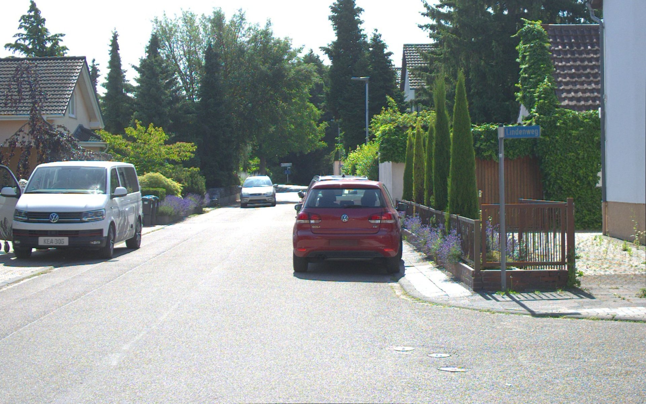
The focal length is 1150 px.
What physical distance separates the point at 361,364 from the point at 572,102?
21.4 m

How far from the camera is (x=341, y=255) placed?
18.2 metres

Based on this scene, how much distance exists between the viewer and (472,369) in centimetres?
948

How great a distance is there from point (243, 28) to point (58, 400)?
59219 mm

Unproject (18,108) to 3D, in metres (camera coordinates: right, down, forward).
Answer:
(-11.76, -3.44, 44.90)

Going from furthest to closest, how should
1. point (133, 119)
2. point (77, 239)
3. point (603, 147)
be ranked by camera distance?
point (133, 119) > point (603, 147) > point (77, 239)

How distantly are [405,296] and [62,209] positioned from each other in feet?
30.0

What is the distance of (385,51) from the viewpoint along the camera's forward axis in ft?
225

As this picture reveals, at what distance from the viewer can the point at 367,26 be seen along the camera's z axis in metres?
70.0

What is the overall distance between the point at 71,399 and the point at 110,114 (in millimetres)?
45305

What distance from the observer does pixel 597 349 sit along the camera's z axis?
10.4 meters

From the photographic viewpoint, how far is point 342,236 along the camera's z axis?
18003 mm

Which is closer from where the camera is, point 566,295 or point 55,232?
point 566,295

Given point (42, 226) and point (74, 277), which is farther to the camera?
point (42, 226)

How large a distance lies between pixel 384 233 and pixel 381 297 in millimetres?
3024

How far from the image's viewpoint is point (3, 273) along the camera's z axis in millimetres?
19941

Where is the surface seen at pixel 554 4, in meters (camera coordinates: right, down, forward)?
(11.54, -9.48, 56.80)

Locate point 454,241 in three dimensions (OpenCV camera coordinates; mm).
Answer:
(2016, 650, 17461)

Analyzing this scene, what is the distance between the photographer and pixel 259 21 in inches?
2641

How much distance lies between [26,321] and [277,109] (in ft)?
187

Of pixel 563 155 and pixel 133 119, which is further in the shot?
pixel 133 119

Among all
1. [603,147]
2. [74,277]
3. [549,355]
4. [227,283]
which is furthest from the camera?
[603,147]

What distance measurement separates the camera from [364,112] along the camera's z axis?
66905mm
